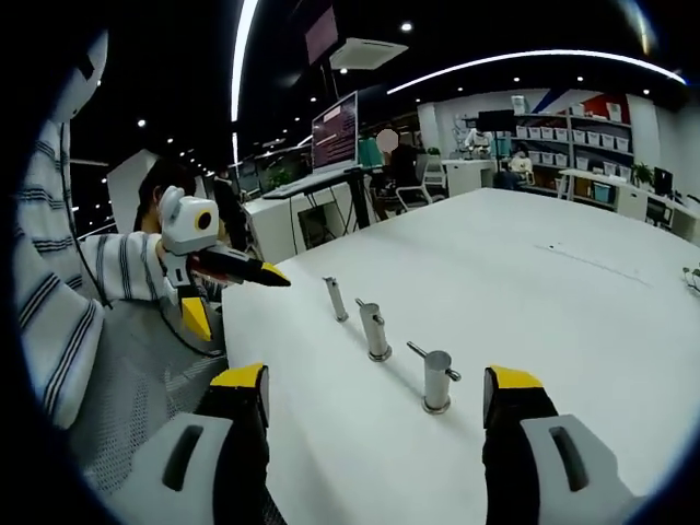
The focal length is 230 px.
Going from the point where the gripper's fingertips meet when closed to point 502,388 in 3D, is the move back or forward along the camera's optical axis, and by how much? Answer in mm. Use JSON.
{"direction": "back", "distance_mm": 21}

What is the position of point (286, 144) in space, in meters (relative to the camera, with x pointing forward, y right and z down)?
(4.877, -1.926, -3.006)

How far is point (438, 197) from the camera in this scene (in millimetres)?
3411

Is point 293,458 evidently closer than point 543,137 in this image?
Yes

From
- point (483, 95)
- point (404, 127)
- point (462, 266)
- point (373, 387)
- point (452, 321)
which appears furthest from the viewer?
point (404, 127)

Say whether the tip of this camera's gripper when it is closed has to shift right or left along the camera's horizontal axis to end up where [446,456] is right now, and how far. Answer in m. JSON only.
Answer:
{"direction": "right", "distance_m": 0.059}

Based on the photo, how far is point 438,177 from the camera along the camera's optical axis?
330.2cm

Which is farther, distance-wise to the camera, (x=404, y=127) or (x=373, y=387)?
(x=404, y=127)

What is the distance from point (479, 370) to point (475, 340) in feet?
0.140

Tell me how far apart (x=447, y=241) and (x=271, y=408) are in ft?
1.497

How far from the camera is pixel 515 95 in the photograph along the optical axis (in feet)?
10.680

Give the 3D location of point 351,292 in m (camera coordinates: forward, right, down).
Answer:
(0.376, -0.021, 0.040)

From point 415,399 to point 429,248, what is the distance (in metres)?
0.339

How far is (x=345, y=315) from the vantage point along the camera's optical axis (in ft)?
1.026

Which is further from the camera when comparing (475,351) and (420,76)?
(420,76)

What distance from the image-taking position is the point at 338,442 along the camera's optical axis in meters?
0.156

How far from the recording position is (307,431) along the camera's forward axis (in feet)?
0.554

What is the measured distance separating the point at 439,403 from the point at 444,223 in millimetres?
519

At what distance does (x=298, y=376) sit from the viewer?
23.4cm

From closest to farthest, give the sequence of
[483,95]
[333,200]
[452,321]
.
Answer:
[452,321] → [333,200] → [483,95]

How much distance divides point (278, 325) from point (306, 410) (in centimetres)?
16.6

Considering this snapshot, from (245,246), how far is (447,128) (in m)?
5.373

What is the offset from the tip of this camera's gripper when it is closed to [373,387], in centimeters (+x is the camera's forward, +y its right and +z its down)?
(8.1, 0.5, 5.6)

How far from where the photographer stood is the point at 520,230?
474 mm

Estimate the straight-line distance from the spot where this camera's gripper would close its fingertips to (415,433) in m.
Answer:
0.089

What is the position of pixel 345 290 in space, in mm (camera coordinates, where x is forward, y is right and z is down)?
(385, -33, 38)

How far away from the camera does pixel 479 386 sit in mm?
177
